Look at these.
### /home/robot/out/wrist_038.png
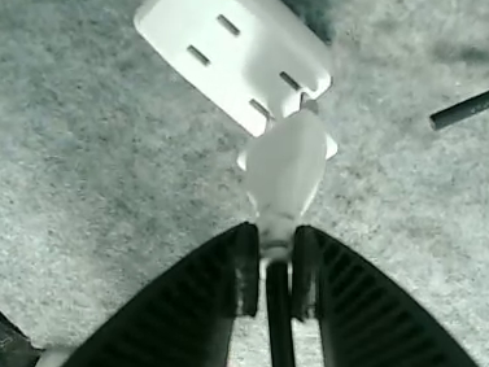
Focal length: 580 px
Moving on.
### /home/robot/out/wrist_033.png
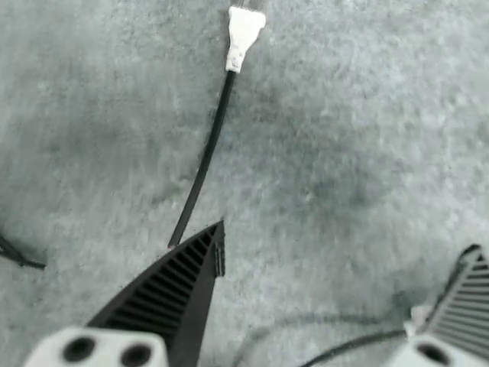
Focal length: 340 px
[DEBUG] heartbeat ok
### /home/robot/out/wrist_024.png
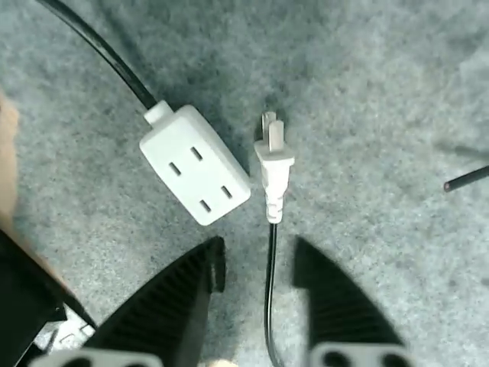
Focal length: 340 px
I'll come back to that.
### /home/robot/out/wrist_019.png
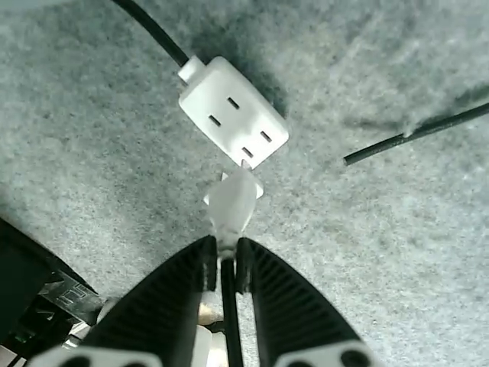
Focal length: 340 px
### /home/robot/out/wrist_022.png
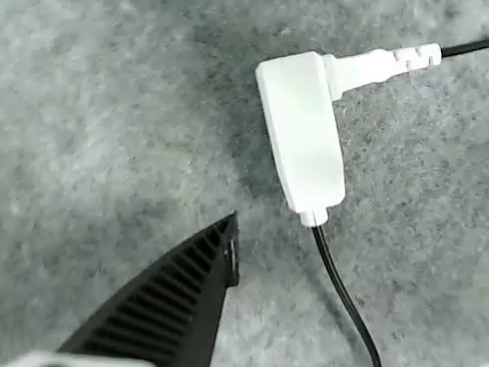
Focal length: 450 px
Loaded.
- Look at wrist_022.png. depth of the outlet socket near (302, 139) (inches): 5.7
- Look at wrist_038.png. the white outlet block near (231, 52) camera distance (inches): 5.9
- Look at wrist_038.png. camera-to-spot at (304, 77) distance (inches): 6.0
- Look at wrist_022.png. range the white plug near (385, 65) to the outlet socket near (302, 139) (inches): 1.6
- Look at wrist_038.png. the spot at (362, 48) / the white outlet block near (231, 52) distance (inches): 1.5
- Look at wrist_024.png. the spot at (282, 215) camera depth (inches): 7.0
